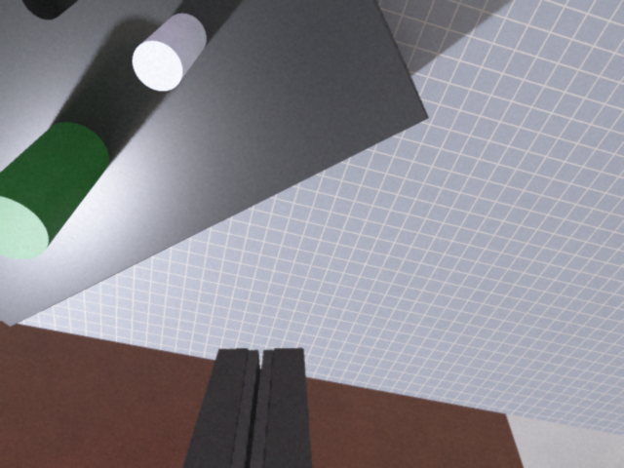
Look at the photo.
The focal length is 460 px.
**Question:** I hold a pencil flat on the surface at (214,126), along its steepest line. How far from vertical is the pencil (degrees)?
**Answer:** 90

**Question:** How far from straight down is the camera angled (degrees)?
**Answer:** 38

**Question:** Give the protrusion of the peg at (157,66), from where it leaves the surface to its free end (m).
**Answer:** 0.026

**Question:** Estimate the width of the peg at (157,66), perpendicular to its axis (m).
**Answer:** 0.011

